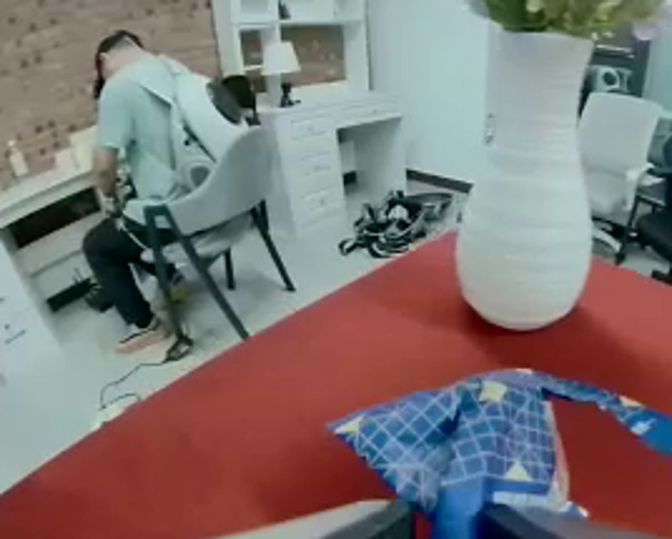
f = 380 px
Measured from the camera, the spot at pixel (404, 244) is 2.13 meters away.
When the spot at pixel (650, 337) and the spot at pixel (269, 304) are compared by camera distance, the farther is the spot at pixel (269, 304).
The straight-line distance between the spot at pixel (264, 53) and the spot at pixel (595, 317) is 2.39 meters.
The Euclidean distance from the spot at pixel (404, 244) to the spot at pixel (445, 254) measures 1.77 meters.
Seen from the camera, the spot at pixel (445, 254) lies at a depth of 0.38 meters.
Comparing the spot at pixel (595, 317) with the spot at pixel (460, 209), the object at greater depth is the spot at pixel (460, 209).
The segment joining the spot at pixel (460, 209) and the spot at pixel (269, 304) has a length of 1.48 meters.
